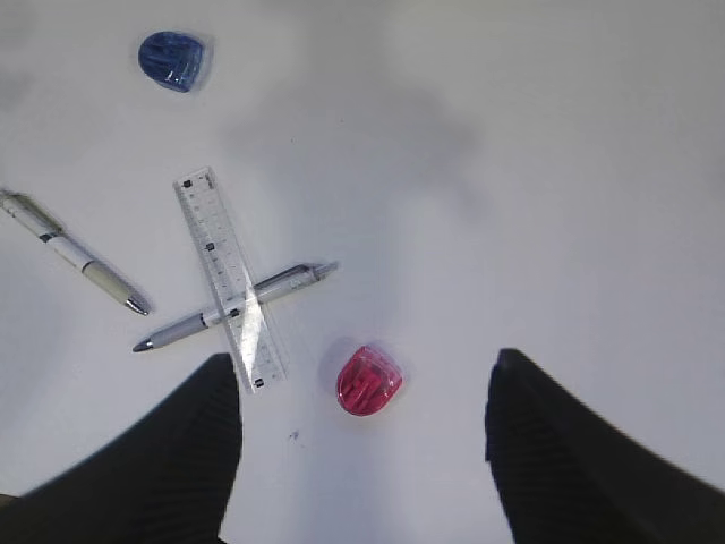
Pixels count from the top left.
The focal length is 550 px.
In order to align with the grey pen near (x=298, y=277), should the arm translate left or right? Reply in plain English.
The grey pen near (x=298, y=277) lies to the gripper's left.

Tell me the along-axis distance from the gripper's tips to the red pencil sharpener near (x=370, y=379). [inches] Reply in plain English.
Looking down the gripper's axis, the fingertips are behind the red pencil sharpener near (x=370, y=379) by 7.8 in.

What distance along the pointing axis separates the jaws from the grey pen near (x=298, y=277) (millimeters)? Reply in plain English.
The fingertips would come level with the grey pen near (x=298, y=277) after a forward move of 239 mm.

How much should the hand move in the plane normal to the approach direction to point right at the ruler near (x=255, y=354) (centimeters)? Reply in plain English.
To line the gripper up with the ruler near (x=255, y=354) in its own frame, it should move 6.8 cm left and 15.1 cm down.

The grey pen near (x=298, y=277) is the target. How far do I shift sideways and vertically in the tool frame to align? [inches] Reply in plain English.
To line the gripper up with the grey pen near (x=298, y=277) in its own frame, it should move 1.5 in left and 4.0 in down.

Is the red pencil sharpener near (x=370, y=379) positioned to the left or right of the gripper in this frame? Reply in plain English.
Relative to the end effector, the red pencil sharpener near (x=370, y=379) falls on the right.

